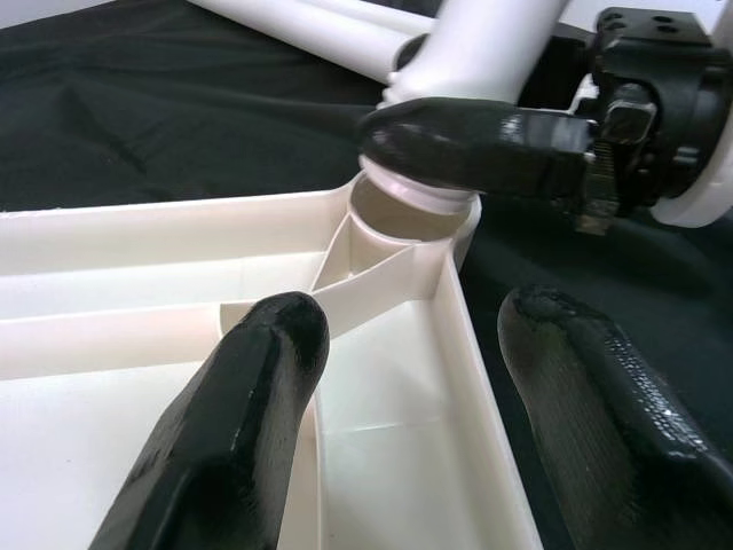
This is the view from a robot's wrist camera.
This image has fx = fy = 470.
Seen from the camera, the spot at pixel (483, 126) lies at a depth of 13.9 cm.
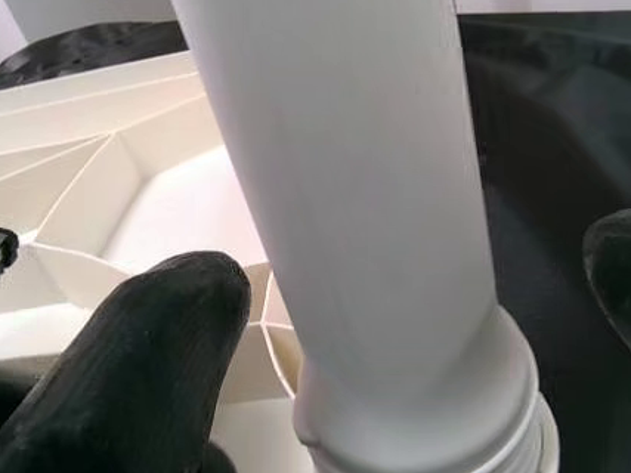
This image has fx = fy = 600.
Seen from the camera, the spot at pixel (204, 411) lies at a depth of 8.3 cm.
